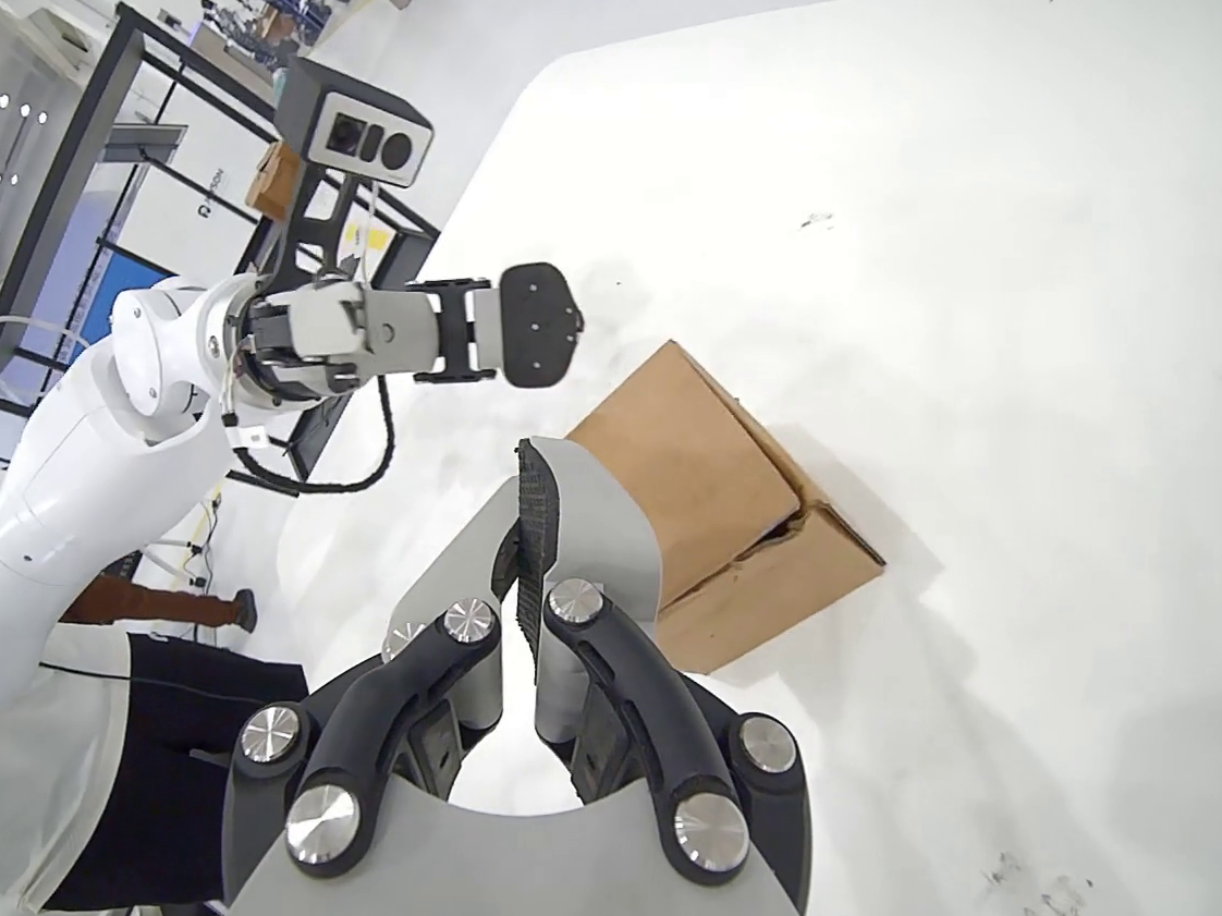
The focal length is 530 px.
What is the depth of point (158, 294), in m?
0.308
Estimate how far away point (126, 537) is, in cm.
34.1
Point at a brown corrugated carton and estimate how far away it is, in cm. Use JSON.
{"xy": [756, 545], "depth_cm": 15.0}
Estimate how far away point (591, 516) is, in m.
0.102
